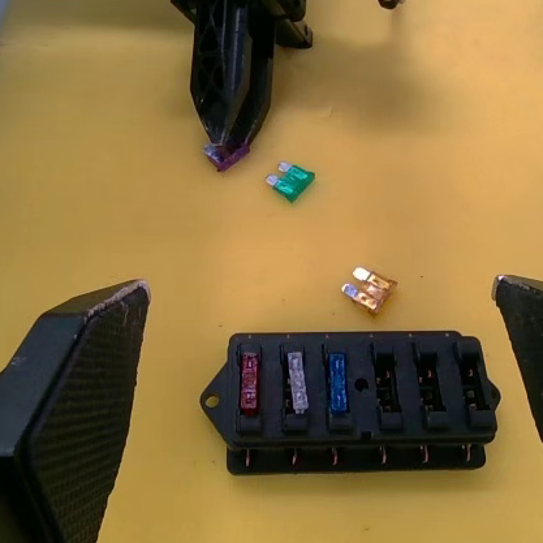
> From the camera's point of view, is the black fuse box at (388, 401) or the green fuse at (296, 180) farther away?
The green fuse
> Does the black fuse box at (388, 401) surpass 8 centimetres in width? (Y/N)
N
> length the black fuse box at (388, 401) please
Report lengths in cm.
10.4 centimetres
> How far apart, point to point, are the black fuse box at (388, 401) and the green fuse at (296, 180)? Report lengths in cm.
11.0 centimetres
